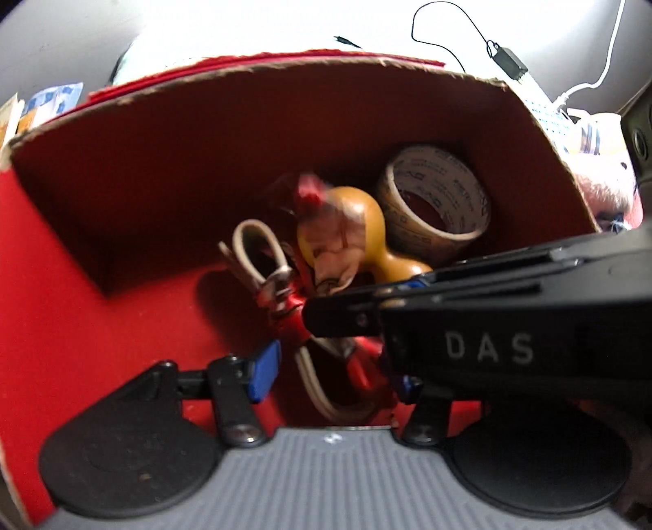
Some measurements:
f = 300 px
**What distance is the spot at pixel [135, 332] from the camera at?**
Approximately 173 millimeters.

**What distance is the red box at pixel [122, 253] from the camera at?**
Approximately 185 millimeters.

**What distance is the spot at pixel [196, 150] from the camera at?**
Approximately 138 millimeters.

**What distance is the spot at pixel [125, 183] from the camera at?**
Approximately 133 millimeters.

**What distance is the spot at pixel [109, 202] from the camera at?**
Approximately 138 millimeters.

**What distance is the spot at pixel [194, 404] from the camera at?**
Approximately 169 millimeters.

